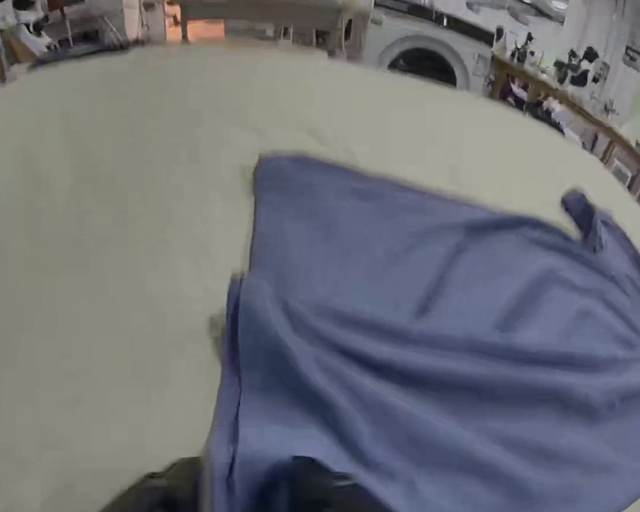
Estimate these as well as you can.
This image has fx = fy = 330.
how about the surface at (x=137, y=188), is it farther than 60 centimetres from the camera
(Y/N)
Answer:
N
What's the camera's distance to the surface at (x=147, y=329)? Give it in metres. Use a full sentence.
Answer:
The z-distance from the camera to the surface at (x=147, y=329) is 0.176 metres.
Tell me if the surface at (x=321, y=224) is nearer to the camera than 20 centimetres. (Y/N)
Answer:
N
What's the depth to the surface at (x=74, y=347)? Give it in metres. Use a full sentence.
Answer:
Along the camera's viewing axis, the surface at (x=74, y=347) is 0.155 metres out.
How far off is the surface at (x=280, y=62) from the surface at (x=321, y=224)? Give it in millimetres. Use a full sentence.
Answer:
In the real scene, the surface at (x=321, y=224) and the surface at (x=280, y=62) are separated by 656 millimetres, point to point.
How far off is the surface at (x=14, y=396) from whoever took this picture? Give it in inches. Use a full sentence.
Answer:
The surface at (x=14, y=396) lies at roughly 4.9 inches from the camera.
